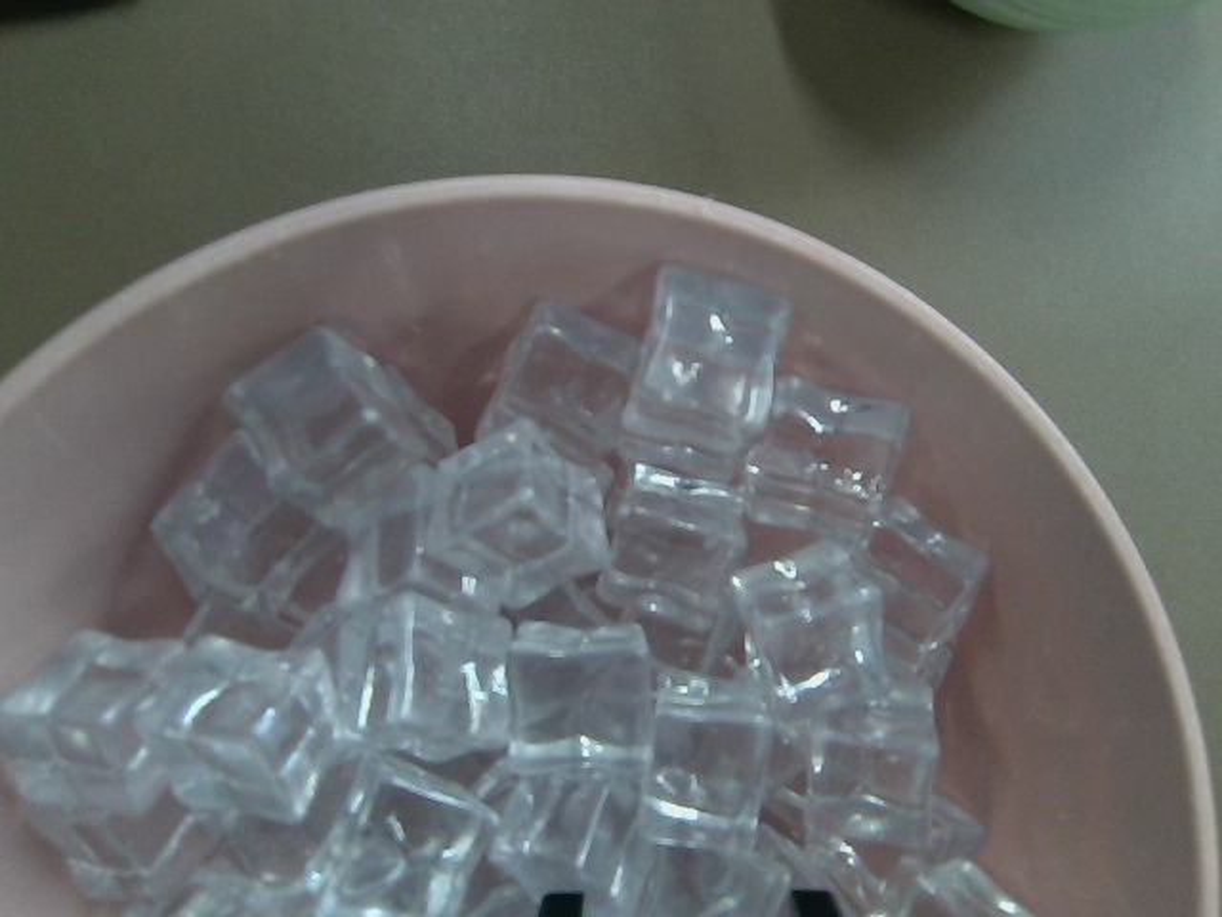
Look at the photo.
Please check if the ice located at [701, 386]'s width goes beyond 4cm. no
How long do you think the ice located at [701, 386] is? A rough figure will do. I make the ice located at [701, 386] about 3cm.
